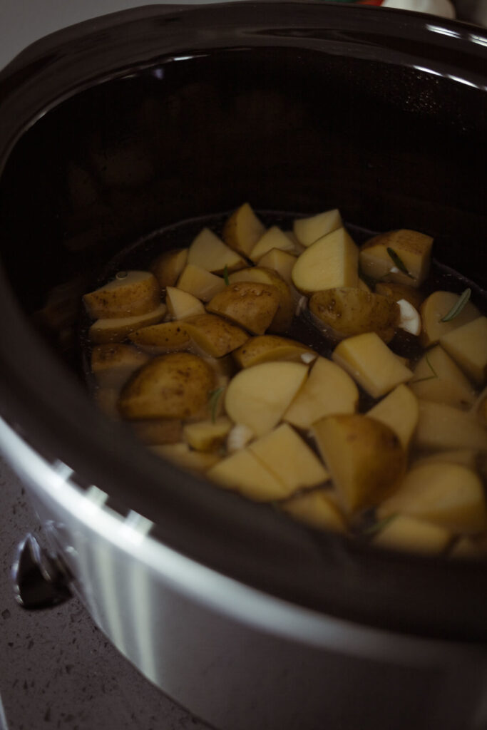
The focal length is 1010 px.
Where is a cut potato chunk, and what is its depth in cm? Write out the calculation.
Location: (168, 388)
Opposite edges: (118, 405), (213, 371)
Size in the image = sqrt((213 - 118)^2 + (405 - 371)^2) = 101 px
Actual size ≈ 5.0 cm
Depth = focal length * actual size / size in the image = 1010 * 5.0 / 101 = 50.0 cm
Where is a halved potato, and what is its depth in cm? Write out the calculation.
Location: (360, 458)
Opposite edges: (334, 415), (384, 497)
Size in the image = sqrt((384 - 334)^2 + (497 - 415)^2) = 96 px
Actual size ≈ 4.3 cm
Depth = focal length * actual size / size in the image = 1010 * 4.3 / 96 = 45.2 cm
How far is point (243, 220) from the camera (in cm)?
64.0
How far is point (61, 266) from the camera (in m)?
0.567
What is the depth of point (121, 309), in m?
0.595
